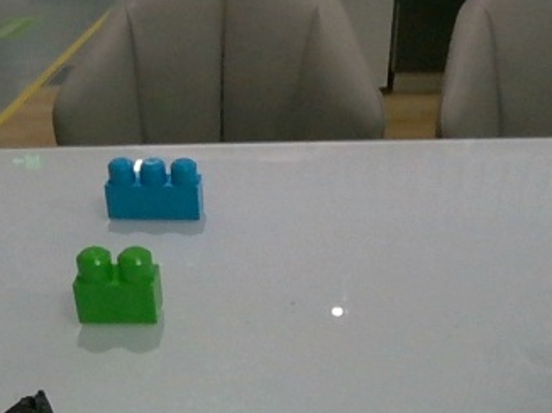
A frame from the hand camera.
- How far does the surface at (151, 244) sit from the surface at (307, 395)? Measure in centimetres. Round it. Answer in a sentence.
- They're about 26 cm apart.
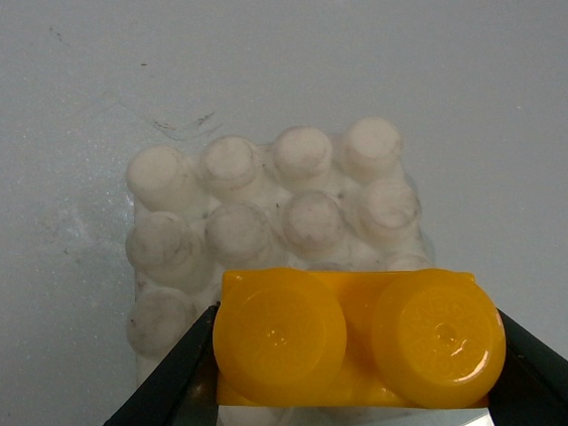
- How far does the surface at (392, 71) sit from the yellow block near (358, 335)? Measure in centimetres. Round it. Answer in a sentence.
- They're about 18 cm apart.
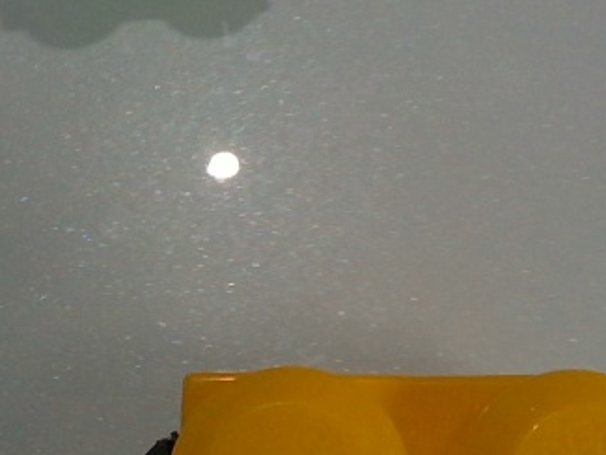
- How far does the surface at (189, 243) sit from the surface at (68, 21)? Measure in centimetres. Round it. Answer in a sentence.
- They're about 6 cm apart.
